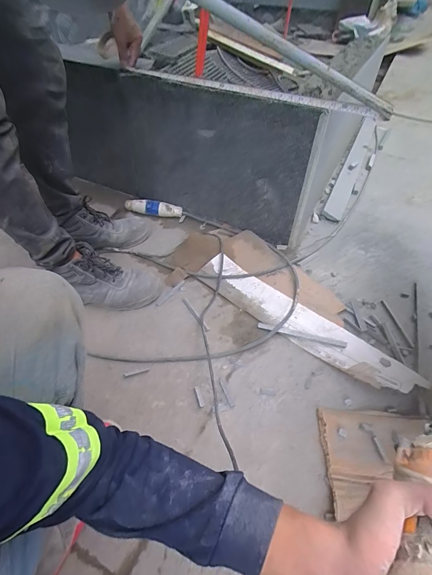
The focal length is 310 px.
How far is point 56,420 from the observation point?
0.258 meters

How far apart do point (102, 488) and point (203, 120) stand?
851 mm

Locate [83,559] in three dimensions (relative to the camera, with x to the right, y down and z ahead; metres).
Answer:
(-0.201, 0.413, 0.471)

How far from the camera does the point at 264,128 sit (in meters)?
0.795

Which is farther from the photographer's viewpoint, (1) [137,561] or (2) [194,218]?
(2) [194,218]

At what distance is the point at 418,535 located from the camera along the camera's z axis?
0.709 ft

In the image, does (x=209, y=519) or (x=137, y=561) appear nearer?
(x=209, y=519)

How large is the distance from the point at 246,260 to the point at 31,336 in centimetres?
71.0

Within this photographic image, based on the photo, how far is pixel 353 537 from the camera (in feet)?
0.723

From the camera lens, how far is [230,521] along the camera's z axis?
24.9cm

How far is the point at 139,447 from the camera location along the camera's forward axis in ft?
0.989

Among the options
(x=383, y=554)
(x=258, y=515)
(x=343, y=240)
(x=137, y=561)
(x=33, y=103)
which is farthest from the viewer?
(x=343, y=240)

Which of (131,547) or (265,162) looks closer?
(131,547)

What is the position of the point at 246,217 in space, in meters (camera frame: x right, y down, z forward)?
(0.096, -0.222, 0.984)

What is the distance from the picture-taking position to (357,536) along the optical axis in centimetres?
22.0

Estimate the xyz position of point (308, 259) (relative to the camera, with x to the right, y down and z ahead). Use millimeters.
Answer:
(288, -86, 960)

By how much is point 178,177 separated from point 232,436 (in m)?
0.790

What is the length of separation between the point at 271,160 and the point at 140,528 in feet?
2.674

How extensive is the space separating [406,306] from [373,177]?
77.2 centimetres

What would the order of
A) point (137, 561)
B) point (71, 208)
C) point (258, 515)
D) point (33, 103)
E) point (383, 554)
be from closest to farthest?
point (383, 554) → point (258, 515) → point (137, 561) → point (33, 103) → point (71, 208)

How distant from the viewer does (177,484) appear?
0.904ft

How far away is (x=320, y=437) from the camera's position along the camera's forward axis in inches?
23.47

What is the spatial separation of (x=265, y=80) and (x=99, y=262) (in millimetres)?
2181
